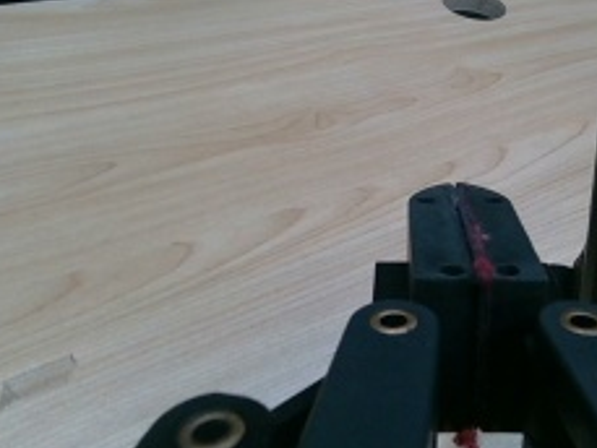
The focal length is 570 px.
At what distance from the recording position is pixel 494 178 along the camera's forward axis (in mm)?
274

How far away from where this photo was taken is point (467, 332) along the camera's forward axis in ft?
0.26

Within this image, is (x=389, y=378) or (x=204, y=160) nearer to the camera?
(x=389, y=378)

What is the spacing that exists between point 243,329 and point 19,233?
0.10 meters

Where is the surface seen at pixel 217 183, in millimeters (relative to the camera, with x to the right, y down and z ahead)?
(-36, -19, 271)

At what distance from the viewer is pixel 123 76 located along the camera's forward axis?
1.083ft

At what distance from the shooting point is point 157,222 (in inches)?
10.04

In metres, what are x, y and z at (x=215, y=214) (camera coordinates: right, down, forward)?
(-0.035, -0.004, 0.258)

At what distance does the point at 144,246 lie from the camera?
0.808 ft

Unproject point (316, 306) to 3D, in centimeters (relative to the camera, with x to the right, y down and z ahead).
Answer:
(0.8, 3.2, 22.4)

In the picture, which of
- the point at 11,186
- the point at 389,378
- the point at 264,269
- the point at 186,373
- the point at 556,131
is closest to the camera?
the point at 389,378

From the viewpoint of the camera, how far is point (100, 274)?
236 mm

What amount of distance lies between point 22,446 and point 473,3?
385 mm

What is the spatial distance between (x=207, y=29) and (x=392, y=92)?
0.418 ft

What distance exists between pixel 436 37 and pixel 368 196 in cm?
16.6

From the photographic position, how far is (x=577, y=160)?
0.28 metres

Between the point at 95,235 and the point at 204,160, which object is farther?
the point at 204,160

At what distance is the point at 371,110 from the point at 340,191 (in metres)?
0.07

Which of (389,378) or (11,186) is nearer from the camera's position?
(389,378)

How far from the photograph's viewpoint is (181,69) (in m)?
0.34

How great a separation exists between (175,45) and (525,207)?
0.23 meters

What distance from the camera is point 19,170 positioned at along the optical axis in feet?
0.91

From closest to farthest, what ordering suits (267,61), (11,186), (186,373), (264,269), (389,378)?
(389,378) < (186,373) < (264,269) < (11,186) < (267,61)
